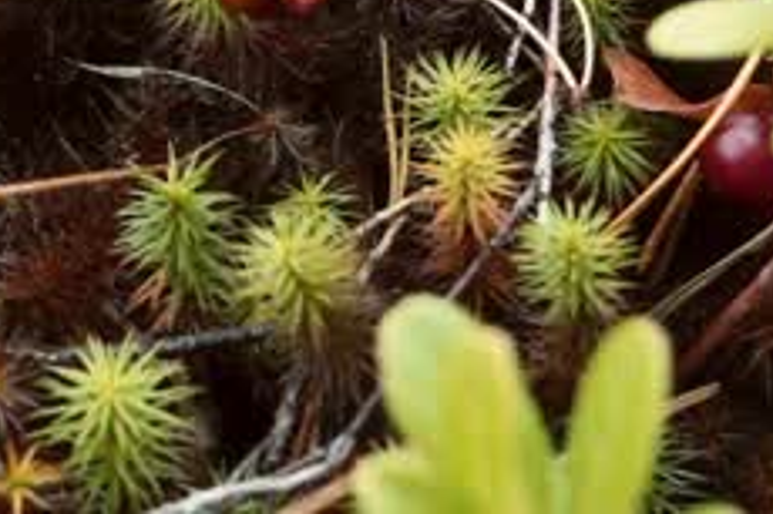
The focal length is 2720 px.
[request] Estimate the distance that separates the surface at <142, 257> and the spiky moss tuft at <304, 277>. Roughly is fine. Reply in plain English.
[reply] Close to 0.02 meters.
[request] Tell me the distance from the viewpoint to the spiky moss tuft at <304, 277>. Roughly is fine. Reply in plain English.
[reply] Around 0.31 meters.
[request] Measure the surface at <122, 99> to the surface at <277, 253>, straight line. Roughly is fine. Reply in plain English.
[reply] Close to 0.04 meters.
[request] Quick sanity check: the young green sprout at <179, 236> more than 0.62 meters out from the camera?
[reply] no
